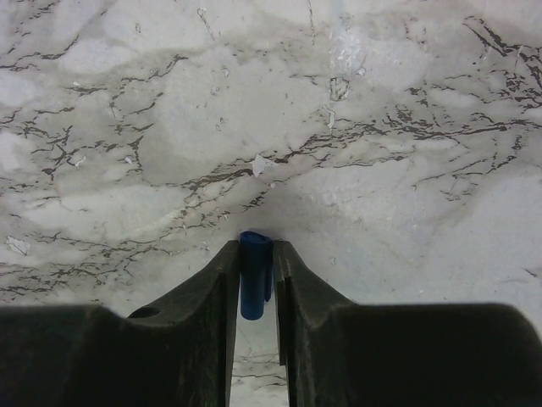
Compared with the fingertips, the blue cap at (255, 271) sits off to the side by 0.001 metres to the left.
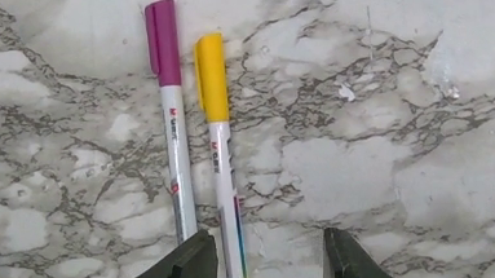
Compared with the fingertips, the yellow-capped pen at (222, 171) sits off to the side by 0.026 metres to the left.
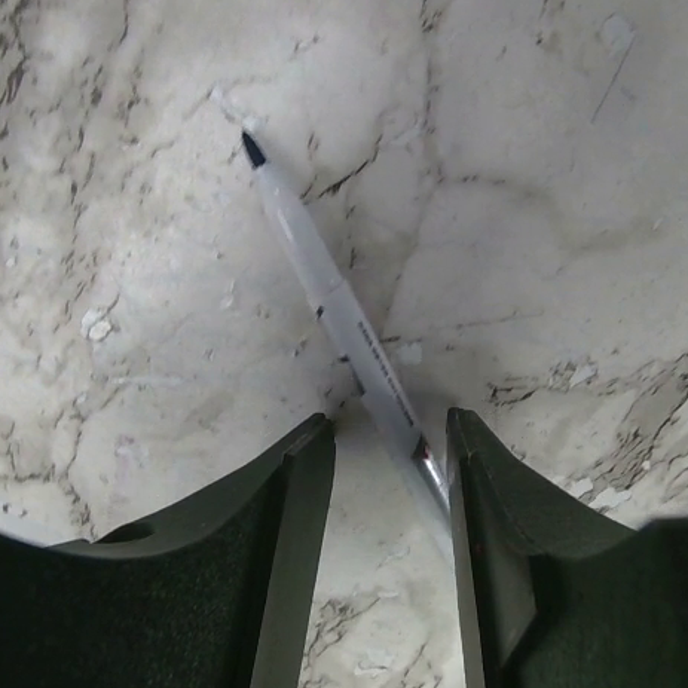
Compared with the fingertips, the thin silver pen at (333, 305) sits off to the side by 0.012 metres to the left.
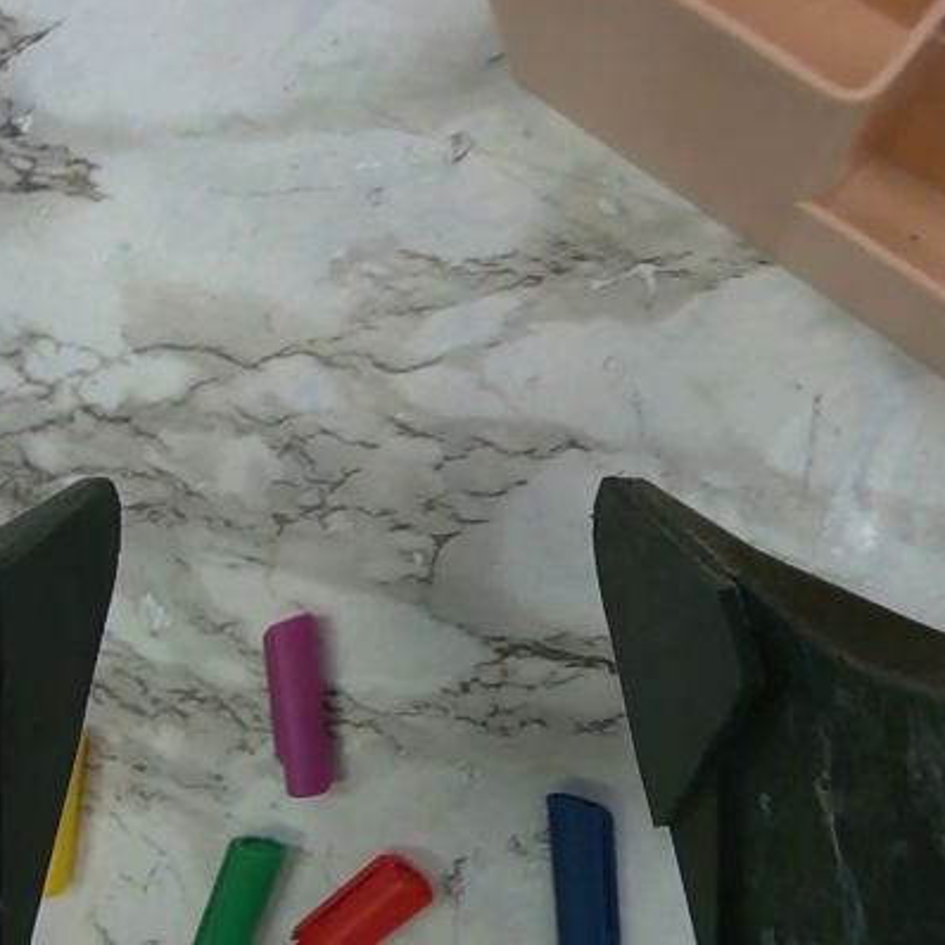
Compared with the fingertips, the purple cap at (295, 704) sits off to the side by 0.018 metres to the left.
